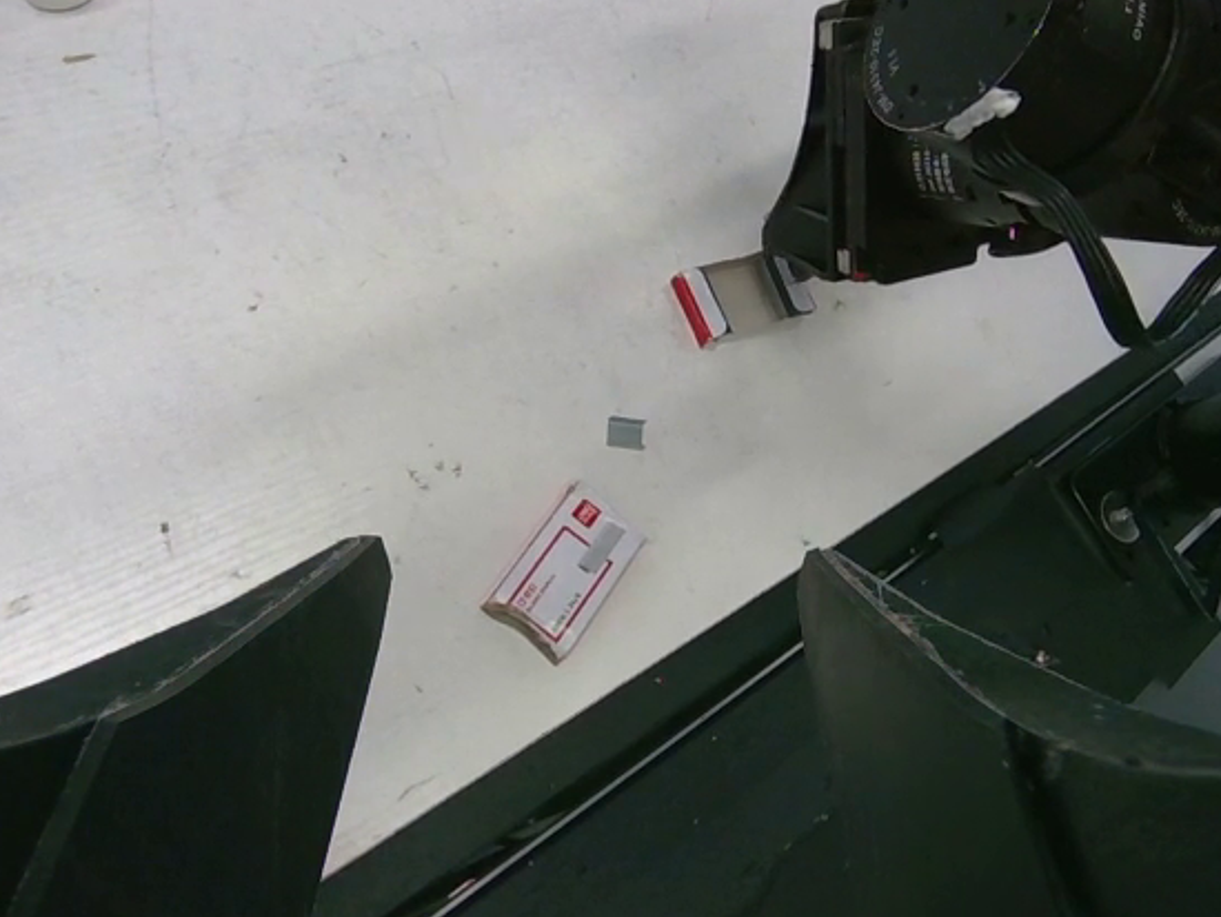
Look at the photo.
The length of the small red-and-white box at (x=571, y=565) is about 6.5 centimeters.
The breadth of the small red-and-white box at (x=571, y=565) is about 3.8 centimeters.
